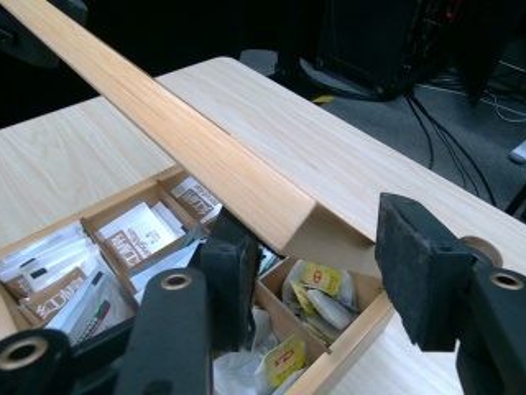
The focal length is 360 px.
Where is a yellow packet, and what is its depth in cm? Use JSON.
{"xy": [319, 275], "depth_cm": 29.0}
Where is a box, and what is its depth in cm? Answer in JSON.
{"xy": [332, 359], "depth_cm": 22.4}
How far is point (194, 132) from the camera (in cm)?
8.5
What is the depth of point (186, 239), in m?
0.276
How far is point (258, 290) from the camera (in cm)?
25.9
